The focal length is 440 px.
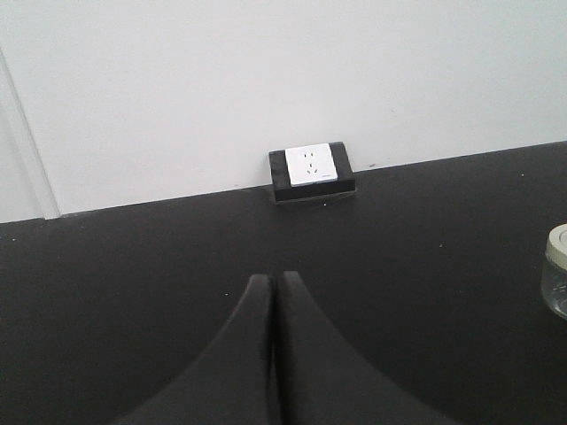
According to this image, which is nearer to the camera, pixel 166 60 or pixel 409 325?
pixel 409 325

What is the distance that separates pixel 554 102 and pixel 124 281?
2.711 ft

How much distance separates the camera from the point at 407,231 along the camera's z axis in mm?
623

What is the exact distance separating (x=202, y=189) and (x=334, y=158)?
262 millimetres

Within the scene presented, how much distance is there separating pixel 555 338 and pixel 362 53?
53.4cm

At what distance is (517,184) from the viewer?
715mm

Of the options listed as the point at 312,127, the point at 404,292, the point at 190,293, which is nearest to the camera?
the point at 404,292

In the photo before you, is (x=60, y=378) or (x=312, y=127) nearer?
(x=60, y=378)

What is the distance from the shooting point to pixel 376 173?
840 mm

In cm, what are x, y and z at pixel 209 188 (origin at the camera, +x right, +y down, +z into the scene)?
(-12.5, -1.1, 85.0)

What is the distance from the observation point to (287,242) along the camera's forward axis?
0.640m

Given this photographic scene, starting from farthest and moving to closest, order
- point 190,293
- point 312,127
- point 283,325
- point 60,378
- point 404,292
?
point 312,127, point 190,293, point 404,292, point 60,378, point 283,325

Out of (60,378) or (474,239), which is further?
(474,239)

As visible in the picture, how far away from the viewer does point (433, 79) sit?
2.612 ft

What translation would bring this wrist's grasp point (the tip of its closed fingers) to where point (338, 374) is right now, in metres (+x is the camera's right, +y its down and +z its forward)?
(0.010, -0.001, -0.049)

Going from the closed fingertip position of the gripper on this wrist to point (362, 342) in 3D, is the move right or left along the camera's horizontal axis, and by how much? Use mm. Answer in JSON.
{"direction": "right", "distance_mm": 89}

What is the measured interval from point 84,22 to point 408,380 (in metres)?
0.699

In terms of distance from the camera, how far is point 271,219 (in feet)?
2.342

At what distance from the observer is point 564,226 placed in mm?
438

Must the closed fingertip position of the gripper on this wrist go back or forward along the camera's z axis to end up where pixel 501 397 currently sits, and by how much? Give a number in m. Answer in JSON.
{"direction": "forward", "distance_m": 0.241}

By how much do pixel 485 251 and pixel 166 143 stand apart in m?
0.555

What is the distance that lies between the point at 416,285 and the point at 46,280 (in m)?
0.502

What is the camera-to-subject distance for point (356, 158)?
2.787 feet

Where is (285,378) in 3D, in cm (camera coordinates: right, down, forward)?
(0.3, 3.9, 9.2)

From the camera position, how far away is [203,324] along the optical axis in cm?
49.5

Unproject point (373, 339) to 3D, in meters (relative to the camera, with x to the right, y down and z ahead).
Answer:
(0.100, 0.146, 0.440)

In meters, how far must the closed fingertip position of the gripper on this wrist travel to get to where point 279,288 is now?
0.015
